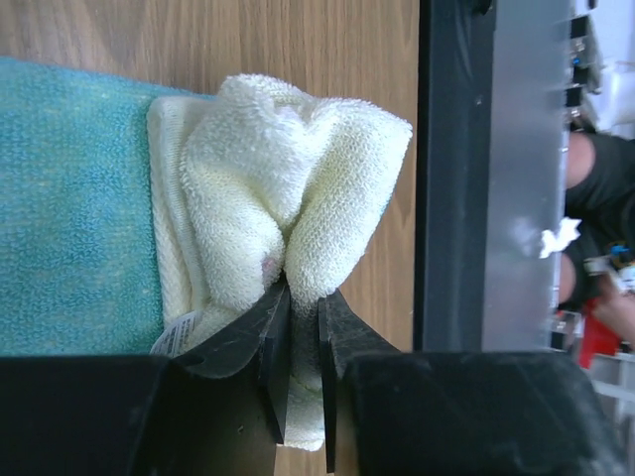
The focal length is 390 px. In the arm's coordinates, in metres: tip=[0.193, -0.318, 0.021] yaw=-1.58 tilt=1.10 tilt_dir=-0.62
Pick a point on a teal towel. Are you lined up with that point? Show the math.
Teal towel: at (80, 288)
Spot straight below the gripper: (276, 281)
Gap right in the picture ≈ -0.075 m
Gap up in the picture ≈ 0.009 m
Picture right, in the arm's axes = (cos(yaw), sin(yaw)) = (cos(-1.58), sin(-1.58)) = (-0.009, -1.000)
Picture up, in the arm's axes = (-sin(yaw), cos(yaw)) = (1.000, -0.009)
Move = gap right × picture right + gap up × picture up = -0.075 × (-0.009, -1.000) + 0.009 × (1.000, -0.009) = (0.010, 0.075) m
Target = tip + move = (0.193, -0.318) + (0.010, 0.075) = (0.203, -0.243) m
Length of the move = √(0.010² + 0.075²) = 0.076 m
Lined up (within 0.02 m)? 0.076 ≥ 0.02, so no
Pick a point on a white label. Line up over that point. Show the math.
White label: at (171, 342)
Spot straight below the gripper: (276, 281)
Gap right in the picture ≈ -0.053 m
Gap up in the picture ≈ -0.009 m
Picture right, in the arm's axes = (cos(yaw), sin(yaw)) = (cos(-1.58), sin(-1.58)) = (-0.009, -1.000)
Picture up, in the arm's axes = (-sin(yaw), cos(yaw)) = (1.000, -0.009)
Move = gap right × picture right + gap up × picture up = -0.053 × (-0.009, -1.000) + (-0.009) × (1.000, -0.009) = (-0.009, 0.053) m
Target = tip + move = (0.193, -0.318) + (-0.009, 0.053) = (0.184, -0.265) m
Length of the move = √((-0.009)² + 0.053²) = 0.054 m
Lined up before the move (within 0.02 m)? 0.054 ≥ 0.02, so no
